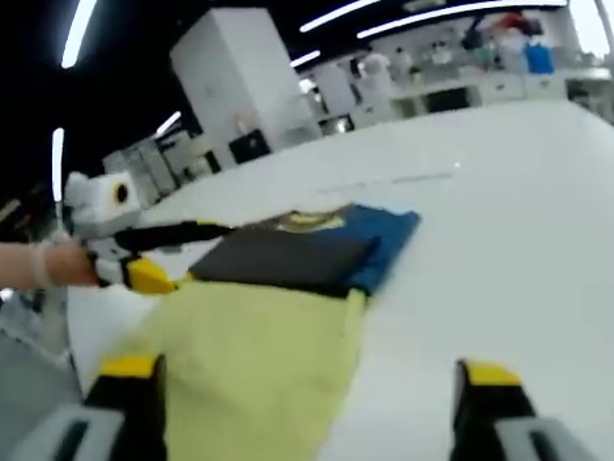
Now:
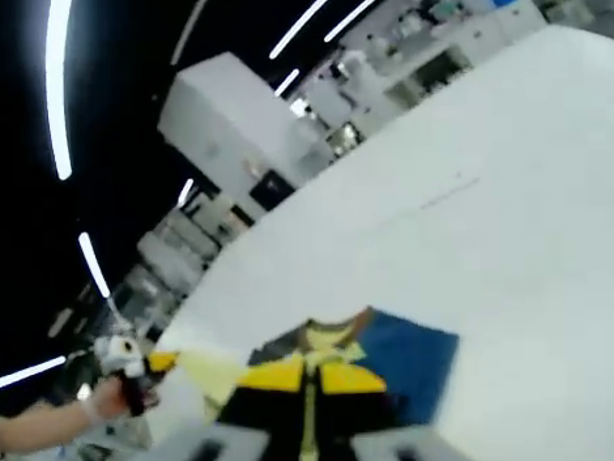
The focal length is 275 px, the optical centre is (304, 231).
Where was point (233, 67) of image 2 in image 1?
[263, 24]
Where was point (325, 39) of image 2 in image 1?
[358, 35]
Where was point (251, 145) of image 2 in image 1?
[248, 101]
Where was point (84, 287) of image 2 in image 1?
[38, 185]
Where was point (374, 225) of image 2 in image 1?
[347, 186]
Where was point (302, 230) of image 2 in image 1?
[275, 180]
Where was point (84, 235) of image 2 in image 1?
[60, 131]
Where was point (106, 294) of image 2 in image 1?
[57, 198]
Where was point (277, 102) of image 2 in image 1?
[290, 72]
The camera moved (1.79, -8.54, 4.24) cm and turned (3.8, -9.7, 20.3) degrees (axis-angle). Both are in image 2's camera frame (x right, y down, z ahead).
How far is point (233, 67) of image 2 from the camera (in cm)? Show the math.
Match in image 1: (263, 24)
Lens distortion: too large to triangulate
Estimated depth ≈ 301.1 cm
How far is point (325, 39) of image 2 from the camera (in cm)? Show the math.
Match in image 1: (358, 35)
Lens distortion: too large to triangulate
Estimated depth ≈ 568.6 cm
